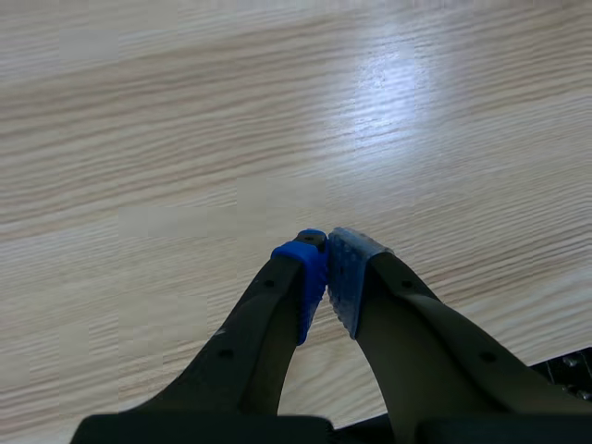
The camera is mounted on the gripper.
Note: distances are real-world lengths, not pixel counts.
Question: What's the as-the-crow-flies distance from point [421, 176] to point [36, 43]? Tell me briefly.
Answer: Looks like 0.208 m.

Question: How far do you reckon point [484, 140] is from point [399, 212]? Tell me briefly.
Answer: Around 0.059 m.

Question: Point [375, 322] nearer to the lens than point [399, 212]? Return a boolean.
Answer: true

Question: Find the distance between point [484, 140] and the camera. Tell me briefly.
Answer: Around 0.183 m.

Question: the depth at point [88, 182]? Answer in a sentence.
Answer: The depth is 0.174 m.

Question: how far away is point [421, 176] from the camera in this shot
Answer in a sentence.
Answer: The depth is 0.179 m.

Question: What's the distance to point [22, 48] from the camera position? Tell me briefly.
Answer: Estimated at 0.185 m.

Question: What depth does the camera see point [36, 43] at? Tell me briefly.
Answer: Estimated at 0.185 m.

